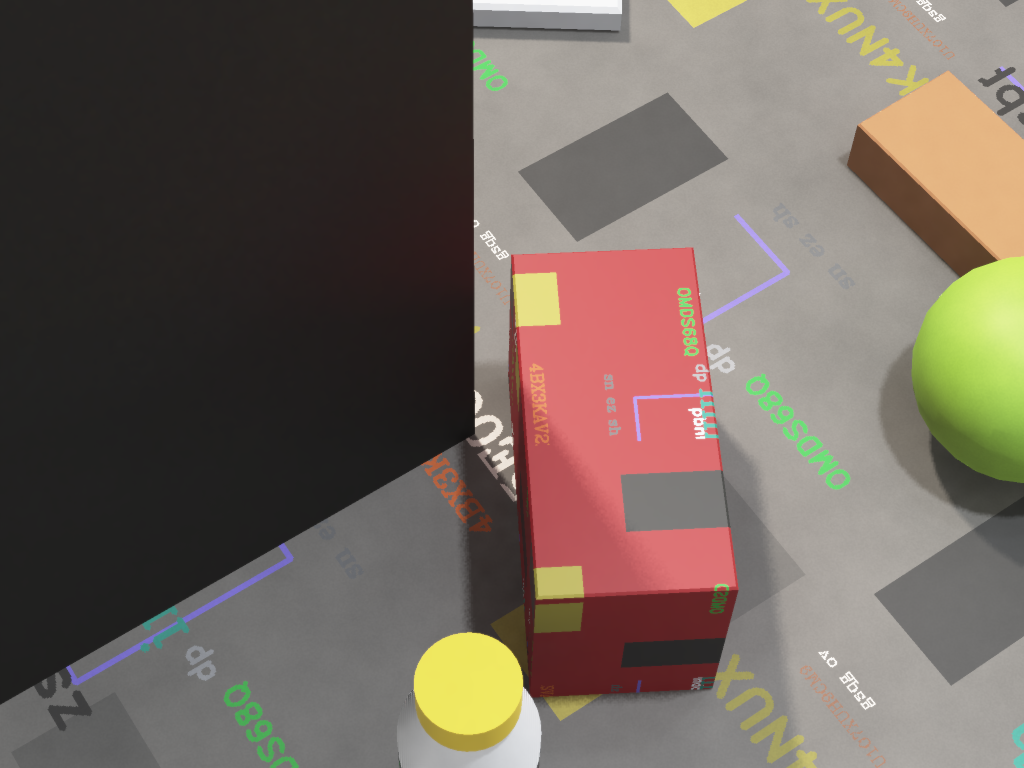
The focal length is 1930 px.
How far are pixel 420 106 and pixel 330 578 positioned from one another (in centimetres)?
20.7

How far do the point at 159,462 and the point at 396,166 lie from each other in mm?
123

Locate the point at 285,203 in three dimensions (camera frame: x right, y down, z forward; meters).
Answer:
(-0.062, -0.050, 0.530)

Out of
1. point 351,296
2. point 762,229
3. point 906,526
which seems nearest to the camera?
point 351,296

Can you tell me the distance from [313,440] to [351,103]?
15.8cm

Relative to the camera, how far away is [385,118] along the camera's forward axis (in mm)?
528

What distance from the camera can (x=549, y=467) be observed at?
610mm

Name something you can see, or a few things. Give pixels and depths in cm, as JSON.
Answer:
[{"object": "bottle", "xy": [468, 709], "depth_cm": 52.6}]

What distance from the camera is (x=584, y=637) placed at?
613mm

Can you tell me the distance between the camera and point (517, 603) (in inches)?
26.46

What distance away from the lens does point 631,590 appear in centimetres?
58.8

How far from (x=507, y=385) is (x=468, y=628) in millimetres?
99

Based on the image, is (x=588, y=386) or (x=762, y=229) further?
(x=762, y=229)

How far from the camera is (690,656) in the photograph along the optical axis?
2.070 ft

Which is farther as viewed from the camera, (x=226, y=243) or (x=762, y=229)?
(x=762, y=229)

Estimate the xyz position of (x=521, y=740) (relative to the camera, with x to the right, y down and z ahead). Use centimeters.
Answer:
(0.3, 10.1, 54.7)

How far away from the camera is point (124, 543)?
61.8 cm

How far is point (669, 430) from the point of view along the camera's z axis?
617mm
